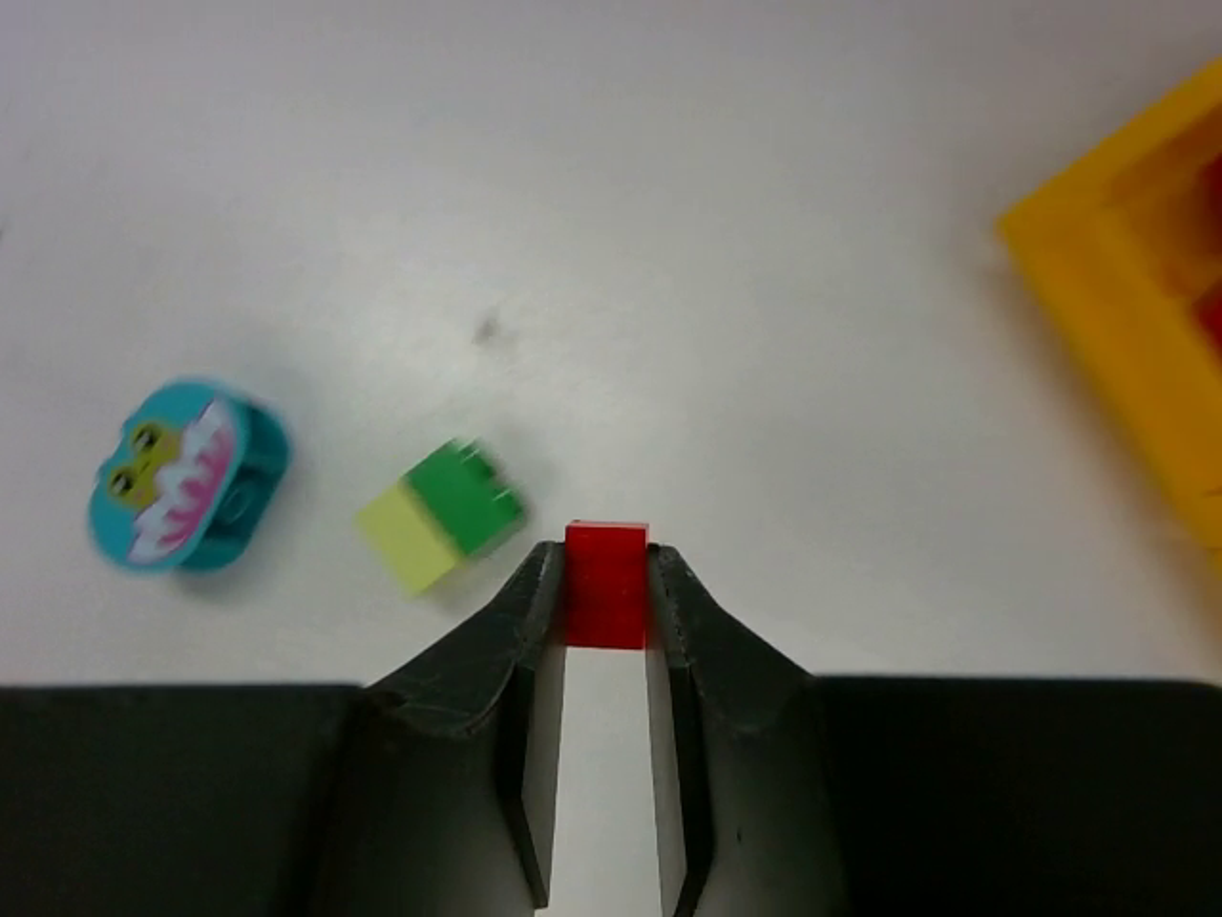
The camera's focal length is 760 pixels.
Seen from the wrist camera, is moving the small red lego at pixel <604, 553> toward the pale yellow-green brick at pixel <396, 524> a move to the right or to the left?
left

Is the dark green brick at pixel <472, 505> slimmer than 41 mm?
yes

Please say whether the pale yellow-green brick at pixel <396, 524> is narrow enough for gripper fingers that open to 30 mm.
yes

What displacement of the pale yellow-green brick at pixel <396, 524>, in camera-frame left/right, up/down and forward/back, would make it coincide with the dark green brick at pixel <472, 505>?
23 mm right, 6 mm up and 0 mm forward

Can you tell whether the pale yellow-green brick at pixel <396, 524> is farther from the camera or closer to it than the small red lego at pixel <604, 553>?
farther

